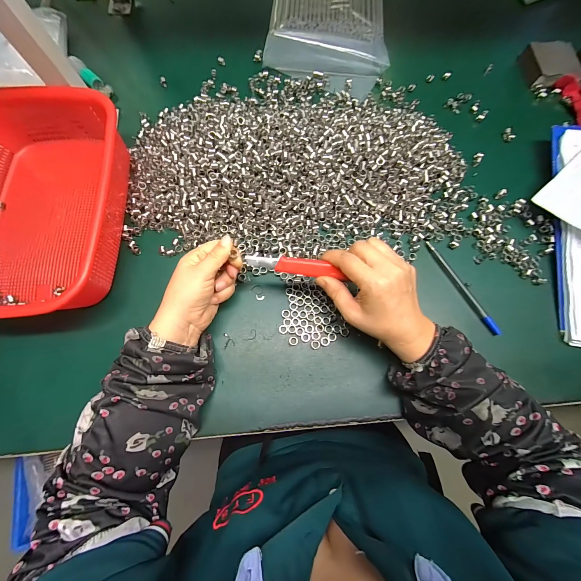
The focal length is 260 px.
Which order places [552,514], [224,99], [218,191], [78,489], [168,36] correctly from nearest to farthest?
[552,514]
[78,489]
[218,191]
[224,99]
[168,36]

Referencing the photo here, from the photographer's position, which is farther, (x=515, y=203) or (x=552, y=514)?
(x=515, y=203)

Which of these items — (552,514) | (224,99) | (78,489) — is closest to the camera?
(552,514)

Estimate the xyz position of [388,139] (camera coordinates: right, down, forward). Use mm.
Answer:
(136, -210, 364)

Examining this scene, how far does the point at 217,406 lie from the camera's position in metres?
0.301

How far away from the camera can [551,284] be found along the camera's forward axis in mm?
342

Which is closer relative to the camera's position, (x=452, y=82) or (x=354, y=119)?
(x=354, y=119)

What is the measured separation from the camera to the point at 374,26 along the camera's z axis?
0.457 meters

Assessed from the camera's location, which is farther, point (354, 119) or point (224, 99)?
point (224, 99)

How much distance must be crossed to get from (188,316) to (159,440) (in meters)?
0.123

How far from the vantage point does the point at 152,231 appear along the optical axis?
14.53 inches

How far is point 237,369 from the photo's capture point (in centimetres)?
31.4

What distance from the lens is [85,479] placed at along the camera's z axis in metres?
0.225

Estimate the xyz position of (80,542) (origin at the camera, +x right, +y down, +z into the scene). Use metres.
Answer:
(-0.159, 0.191, 0.199)

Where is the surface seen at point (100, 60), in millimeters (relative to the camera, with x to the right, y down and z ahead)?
(-388, -469, 535)

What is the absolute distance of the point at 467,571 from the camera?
16.7 centimetres

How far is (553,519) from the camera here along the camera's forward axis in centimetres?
19.6

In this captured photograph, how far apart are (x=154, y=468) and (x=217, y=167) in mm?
349

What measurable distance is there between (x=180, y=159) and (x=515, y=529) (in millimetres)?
509

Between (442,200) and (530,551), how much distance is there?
373 millimetres

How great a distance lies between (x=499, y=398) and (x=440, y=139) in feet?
1.189

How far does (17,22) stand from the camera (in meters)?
0.275

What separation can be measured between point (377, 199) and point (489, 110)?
10.52 inches
